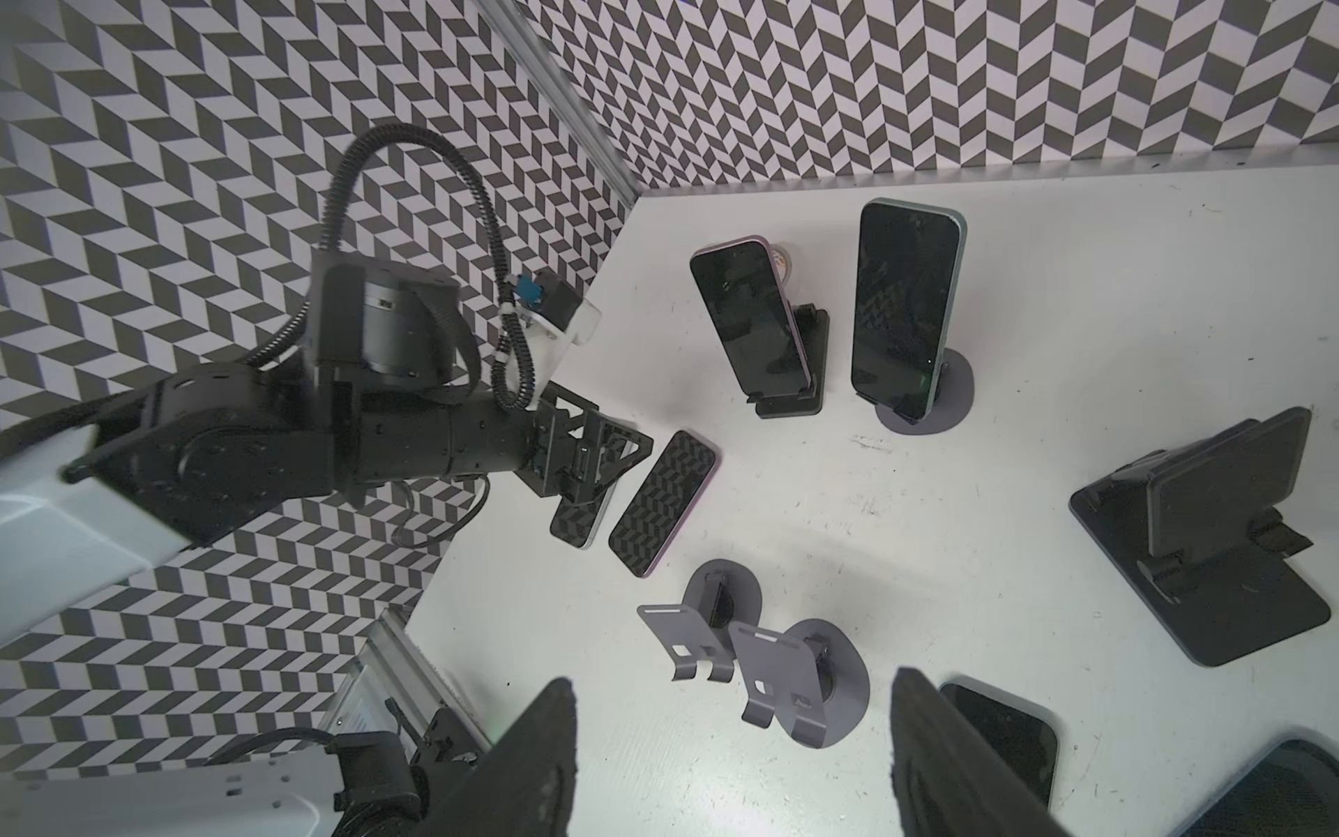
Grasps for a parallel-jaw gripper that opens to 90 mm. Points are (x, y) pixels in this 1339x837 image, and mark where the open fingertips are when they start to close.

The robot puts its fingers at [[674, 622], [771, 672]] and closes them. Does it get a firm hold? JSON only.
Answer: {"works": false, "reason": "finger_hits_object"}

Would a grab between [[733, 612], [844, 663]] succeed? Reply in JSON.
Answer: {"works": true}

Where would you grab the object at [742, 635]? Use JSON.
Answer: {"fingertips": [[724, 641], [840, 689]]}

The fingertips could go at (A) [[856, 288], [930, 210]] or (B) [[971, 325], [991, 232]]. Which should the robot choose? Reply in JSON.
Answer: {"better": "A", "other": "slips"}

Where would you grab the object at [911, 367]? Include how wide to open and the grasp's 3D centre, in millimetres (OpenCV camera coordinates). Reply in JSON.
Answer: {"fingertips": [[853, 246], [976, 267]], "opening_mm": 83, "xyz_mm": [128, -113, 303]}

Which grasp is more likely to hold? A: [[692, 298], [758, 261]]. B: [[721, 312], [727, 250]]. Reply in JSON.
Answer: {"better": "B", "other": "finger_hits_object"}

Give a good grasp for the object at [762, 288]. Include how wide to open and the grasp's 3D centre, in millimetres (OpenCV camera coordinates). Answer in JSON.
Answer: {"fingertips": [[692, 289], [787, 257]], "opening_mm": 86, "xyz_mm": [21, -127, 383]}

